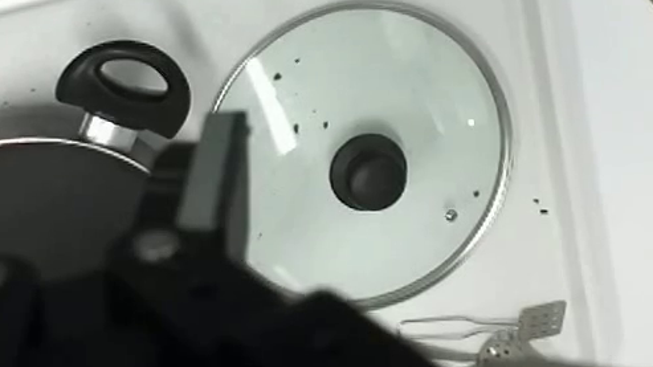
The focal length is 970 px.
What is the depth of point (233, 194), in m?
0.133
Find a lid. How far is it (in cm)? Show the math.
Location: (363, 92)
Edges: (340, 7), (398, 298)
Apparent size = √((398 - 340)² + (298 - 7)²) = 297 px
Real size ≈ 24.2 cm
Distance = focal length × real size / apparent size = 970 × 24.2 / 297 = 79.0 cm
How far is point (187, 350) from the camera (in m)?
0.100
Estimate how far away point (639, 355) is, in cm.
83.6
